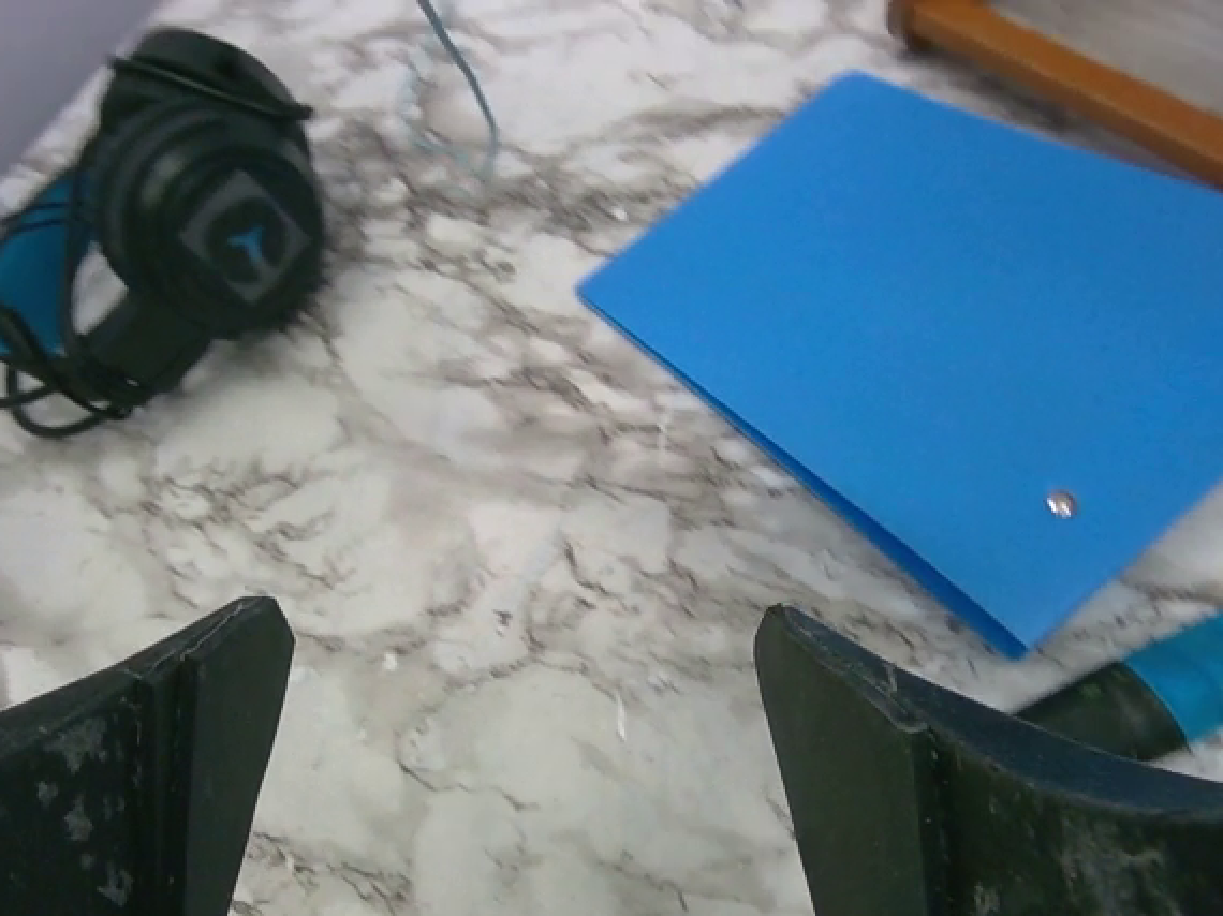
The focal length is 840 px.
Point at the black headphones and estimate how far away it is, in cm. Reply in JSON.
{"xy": [189, 187], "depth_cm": 34.2}
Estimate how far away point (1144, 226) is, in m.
0.280
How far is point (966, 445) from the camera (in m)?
0.267
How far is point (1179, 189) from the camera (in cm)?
28.2
